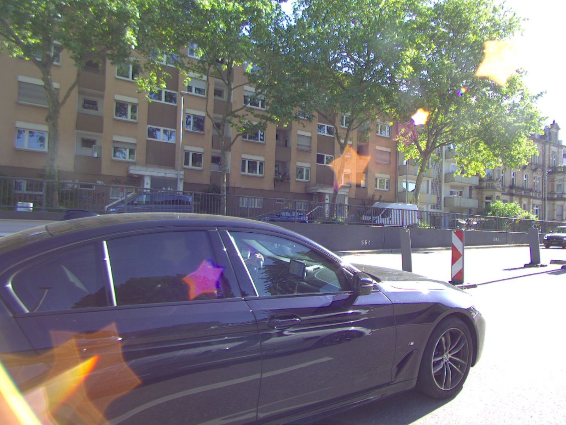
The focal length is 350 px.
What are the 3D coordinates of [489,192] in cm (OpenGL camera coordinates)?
(2624, 248, -4340)

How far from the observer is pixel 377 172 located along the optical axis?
36.5m

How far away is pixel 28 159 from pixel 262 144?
16.3 m

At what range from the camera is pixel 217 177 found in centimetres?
2808

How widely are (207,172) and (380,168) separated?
61.0 ft

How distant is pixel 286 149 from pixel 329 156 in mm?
5241

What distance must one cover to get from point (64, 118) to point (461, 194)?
42.2m

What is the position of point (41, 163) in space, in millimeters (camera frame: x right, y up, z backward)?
(-15248, 2980, -22565)

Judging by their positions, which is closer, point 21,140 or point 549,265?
point 549,265

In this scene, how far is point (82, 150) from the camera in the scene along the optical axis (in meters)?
25.1

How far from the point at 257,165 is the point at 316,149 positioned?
6340 mm

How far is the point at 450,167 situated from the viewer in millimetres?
42379

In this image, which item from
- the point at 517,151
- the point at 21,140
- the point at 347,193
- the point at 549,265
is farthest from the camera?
the point at 347,193

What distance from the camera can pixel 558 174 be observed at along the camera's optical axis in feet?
173

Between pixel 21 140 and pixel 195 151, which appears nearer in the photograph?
pixel 21 140

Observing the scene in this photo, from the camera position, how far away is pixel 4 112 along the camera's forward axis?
71.5ft

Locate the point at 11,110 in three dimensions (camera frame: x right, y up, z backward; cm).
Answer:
(-1666, 602, -2198)

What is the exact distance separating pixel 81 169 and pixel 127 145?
332 cm

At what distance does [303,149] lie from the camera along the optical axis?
1259 inches

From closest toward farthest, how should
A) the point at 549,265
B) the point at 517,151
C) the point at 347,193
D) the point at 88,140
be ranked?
the point at 549,265
the point at 88,140
the point at 517,151
the point at 347,193

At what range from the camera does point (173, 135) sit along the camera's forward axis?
26574 millimetres

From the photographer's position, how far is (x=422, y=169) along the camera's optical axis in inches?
1300

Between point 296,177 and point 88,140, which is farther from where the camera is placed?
point 296,177
